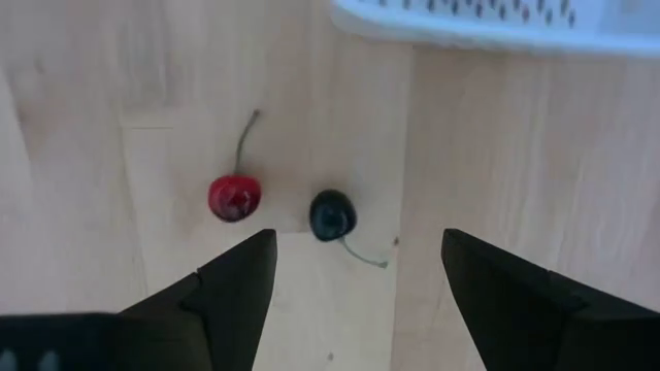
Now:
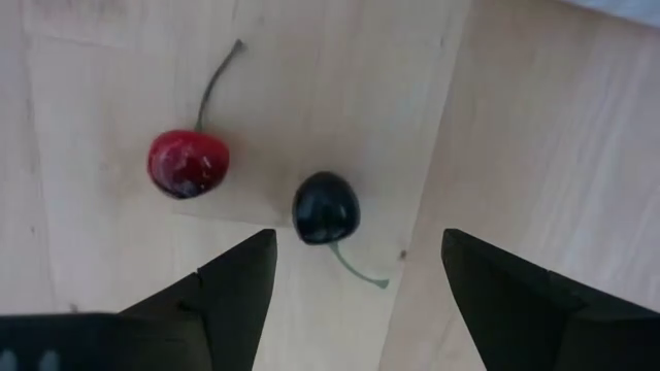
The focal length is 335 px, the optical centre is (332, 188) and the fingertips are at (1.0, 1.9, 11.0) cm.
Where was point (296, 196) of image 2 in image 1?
[310, 209]
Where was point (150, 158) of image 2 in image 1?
[209, 198]
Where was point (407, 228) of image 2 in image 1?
[396, 222]
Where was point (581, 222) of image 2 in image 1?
[526, 208]
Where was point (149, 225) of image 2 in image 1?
[211, 244]
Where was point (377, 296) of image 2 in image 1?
[380, 274]
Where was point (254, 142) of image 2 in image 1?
[276, 174]
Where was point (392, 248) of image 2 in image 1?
[387, 238]
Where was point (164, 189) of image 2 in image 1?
[220, 217]
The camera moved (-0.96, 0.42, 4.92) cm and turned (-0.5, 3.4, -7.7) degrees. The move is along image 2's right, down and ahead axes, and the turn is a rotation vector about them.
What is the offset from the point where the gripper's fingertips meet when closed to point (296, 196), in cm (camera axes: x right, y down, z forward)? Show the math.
Match in image 1: (310, 209)
Lens distortion: small
Without the rotation = (310, 209) rotated by (0.5, -3.4, 7.7) degrees = (288, 202)
Disparity in x = 288 - 296 = -8 px, too small to triangulate
Estimated depth ≈ 11.5 cm
Right of the camera = (x - centre x) · depth / focal length = (296 - 332) · 11.5 / 335 = -1.2 cm
Down from the camera = (y - centre y) · depth / focal length = (196 - 188) · 11.5 / 335 = 0.3 cm
Offset = (right, down, depth) - fingertips = (-1.2, 0.3, 11.5) - (1.0, 1.9, 11.0) = (-2.2, -1.6, 0.5) cm
Between the fingers? maybe
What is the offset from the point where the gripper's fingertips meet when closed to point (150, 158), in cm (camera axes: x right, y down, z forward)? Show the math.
Match in image 1: (209, 198)
Lens distortion: small
Without the rotation = (209, 198) rotated by (0.5, -3.4, 7.7) degrees = (186, 177)
Disparity in x = 186 - 150 = 36 px
Pixels from centre = 186 - 332 = -146 px
Depth = (focal length · move right - pixels from centre · move ahead) / disparity = (335 · (-0.96) - (-146) · 4.92) / 36 = (-321.6 - (-718.32)) / 36 = 396.72 / 36 = 11.0 cm
Right of the camera = (x - centre x) · depth / focal length = (150 - 332) · 11.0 / 335 = -6.0 cm
Down from the camera = (y - centre y) · depth / focal length = (158 - 188) · 11.0 / 335 = -1.0 cm
Offset = (right, down, depth) - fingertips = (-6.0, -1.0, 11.0) - (1.0, 1.9, 11.0) = (-7.0, -2.9, 0.0) cm
Between the fingers? no
